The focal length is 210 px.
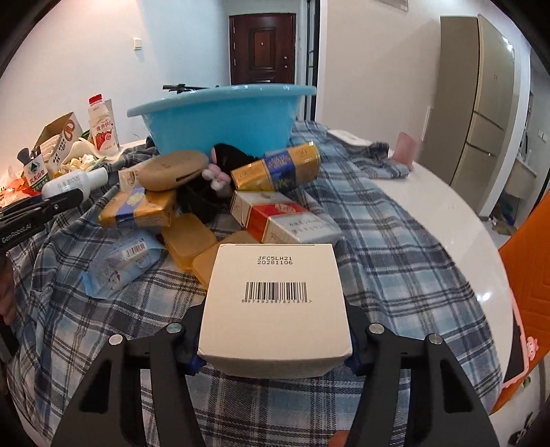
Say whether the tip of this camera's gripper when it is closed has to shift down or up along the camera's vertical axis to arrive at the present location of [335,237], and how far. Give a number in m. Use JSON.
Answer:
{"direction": "up", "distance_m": 0.032}

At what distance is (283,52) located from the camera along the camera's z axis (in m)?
2.709

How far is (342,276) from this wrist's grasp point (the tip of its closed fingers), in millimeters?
65

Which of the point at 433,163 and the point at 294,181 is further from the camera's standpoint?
the point at 433,163

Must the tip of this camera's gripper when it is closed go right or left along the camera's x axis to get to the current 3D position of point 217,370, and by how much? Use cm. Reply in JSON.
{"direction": "left", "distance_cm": 3.8}

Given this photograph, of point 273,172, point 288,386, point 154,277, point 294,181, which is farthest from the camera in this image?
point 294,181

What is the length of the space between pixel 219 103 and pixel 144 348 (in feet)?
0.731

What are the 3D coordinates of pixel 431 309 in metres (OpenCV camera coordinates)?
(0.135, 0.067, 0.136)

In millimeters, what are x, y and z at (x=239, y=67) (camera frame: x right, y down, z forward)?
(-642, -2949, 2899)

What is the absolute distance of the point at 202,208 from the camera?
7.85 inches

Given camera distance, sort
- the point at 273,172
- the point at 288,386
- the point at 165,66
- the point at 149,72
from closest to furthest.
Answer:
the point at 288,386 < the point at 273,172 < the point at 149,72 < the point at 165,66

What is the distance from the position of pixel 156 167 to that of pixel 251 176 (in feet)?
0.349

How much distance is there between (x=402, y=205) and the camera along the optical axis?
0.818 feet

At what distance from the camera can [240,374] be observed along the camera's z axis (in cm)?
8.7

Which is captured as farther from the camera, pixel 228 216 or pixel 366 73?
pixel 366 73

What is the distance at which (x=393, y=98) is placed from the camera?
1.184 meters

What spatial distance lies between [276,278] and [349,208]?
0.181 m

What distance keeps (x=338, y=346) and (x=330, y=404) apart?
0.069m

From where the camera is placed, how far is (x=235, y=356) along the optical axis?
6.4 centimetres

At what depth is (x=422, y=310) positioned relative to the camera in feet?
0.450

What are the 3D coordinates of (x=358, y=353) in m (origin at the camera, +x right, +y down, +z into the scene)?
(0.031, 0.045, 0.064)

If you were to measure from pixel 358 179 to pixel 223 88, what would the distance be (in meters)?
0.214

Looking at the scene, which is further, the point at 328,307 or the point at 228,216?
the point at 228,216

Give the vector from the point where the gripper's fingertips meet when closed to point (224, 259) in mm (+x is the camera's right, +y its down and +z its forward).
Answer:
(-25, -24, -33)

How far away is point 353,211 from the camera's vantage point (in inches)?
9.25

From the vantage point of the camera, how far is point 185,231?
0.182m

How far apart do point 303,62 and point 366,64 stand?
195.6cm
